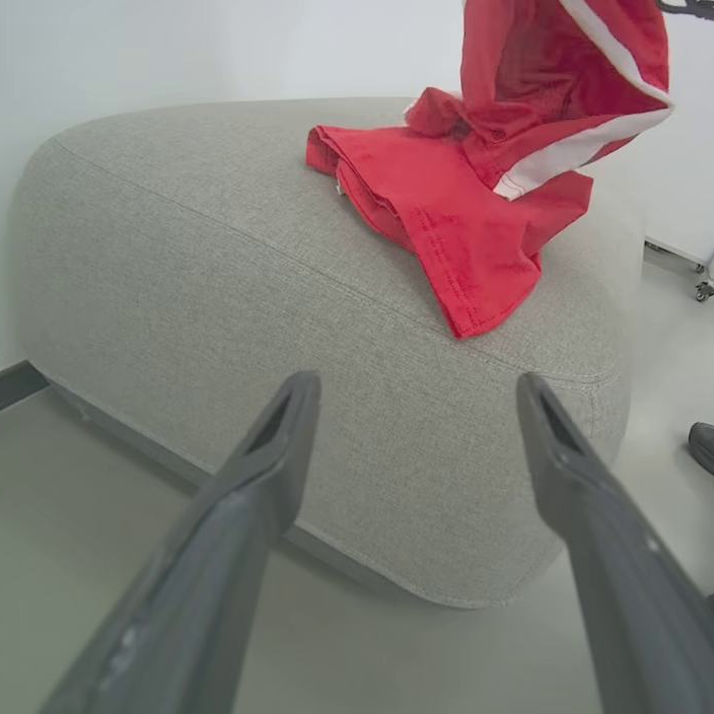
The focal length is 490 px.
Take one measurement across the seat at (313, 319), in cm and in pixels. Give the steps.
Real size ≈ 54.8 cm
Edges: (9, 219), (626, 422)
Apparent size = sqrt((626 - 9)^2 + (422 - 219)^2) = 650 px
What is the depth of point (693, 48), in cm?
135.4
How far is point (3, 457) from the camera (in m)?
0.524
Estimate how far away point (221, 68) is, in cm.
62.5
